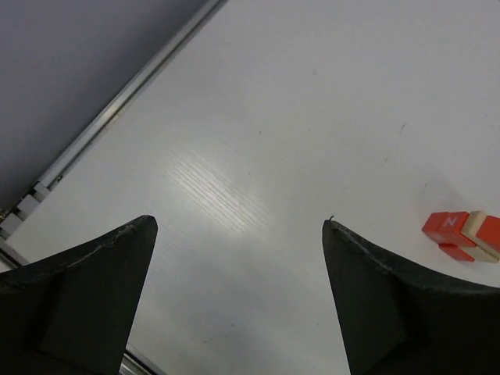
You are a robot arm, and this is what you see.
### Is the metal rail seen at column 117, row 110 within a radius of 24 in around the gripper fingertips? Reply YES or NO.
YES

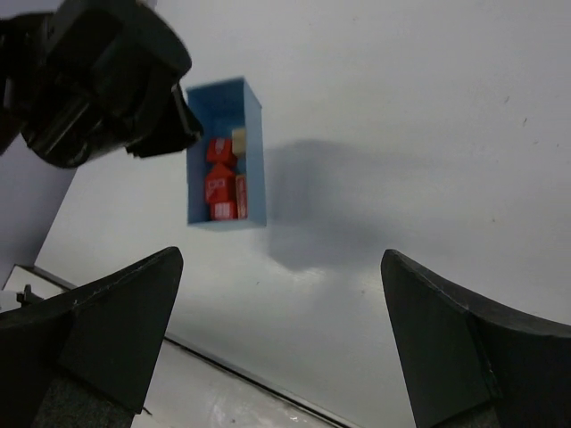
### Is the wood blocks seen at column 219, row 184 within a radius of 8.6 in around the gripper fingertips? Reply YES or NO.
NO

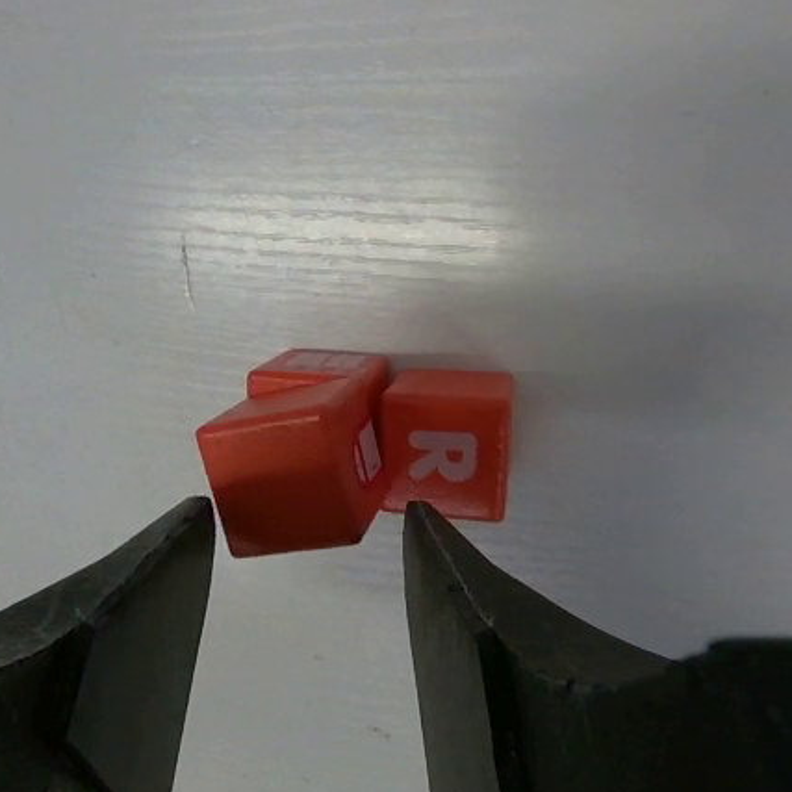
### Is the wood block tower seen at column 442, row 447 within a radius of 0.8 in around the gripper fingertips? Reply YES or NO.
NO

